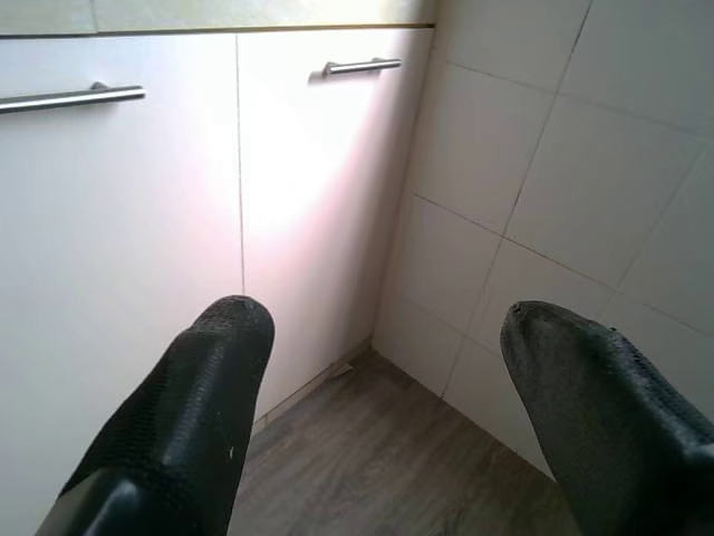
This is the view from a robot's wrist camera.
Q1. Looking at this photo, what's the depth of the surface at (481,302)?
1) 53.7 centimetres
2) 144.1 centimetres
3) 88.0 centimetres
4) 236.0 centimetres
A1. 3)

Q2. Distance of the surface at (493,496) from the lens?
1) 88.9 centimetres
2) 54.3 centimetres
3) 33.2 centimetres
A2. 1)

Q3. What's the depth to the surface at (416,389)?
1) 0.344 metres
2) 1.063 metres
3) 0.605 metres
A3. 2)

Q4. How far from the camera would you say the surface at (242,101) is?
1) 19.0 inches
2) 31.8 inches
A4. 1)

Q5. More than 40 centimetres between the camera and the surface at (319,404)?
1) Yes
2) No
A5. 1)

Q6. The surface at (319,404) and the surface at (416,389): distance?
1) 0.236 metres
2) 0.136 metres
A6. 1)

